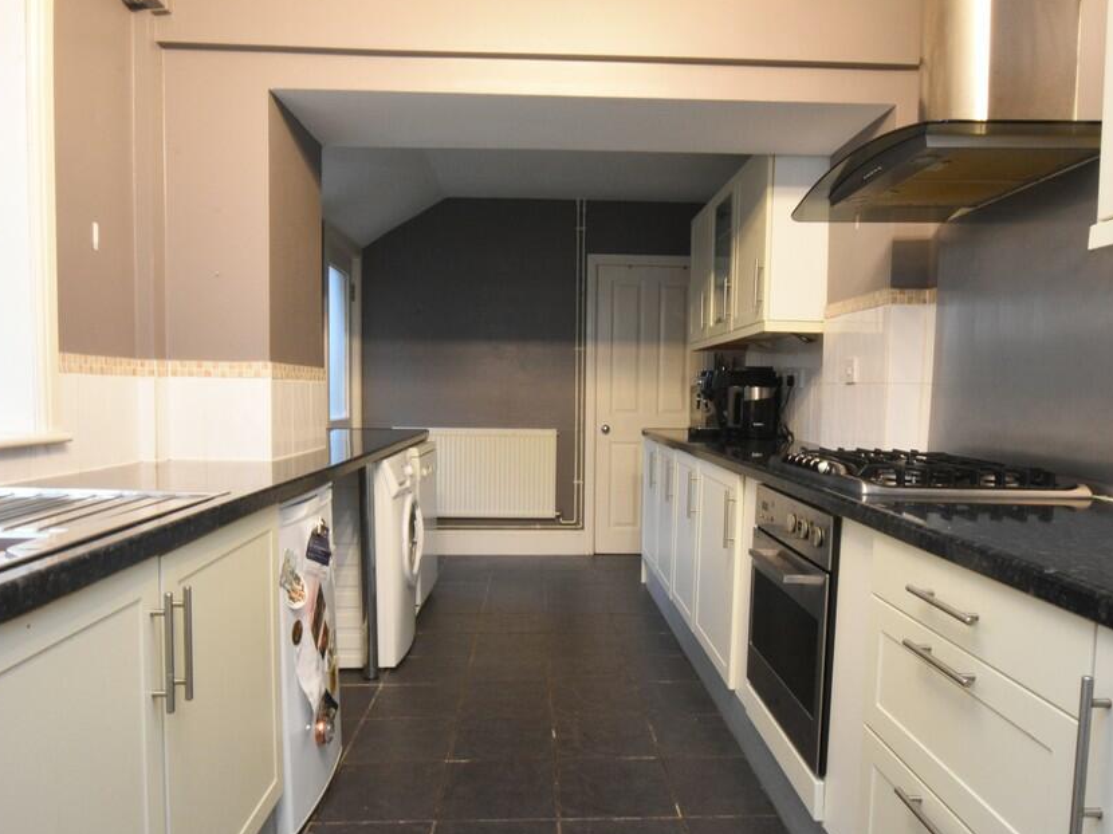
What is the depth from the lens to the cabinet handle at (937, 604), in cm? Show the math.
Edges: (905, 587), (978, 622)
Real span parallel to the image plane ≈ 12.1 cm
Span in pixels = √((978 - 905)² + (622 - 587)²) = 81 px
Focal length ≈ 720 px
Depth = focal length × real span / span in pixels = 720 × 12.1 / 81 = 107.6 cm
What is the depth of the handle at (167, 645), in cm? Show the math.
Edges: (165, 593), (167, 713)
Real span parallel to the image plane ≈ 19.3 cm
Span in pixels = √((167 - 165)² + (713 - 593)²) = 120 px
Depth = focal length × real span / span in pixels = 720 × 19.3 / 120 = 115.8 cm
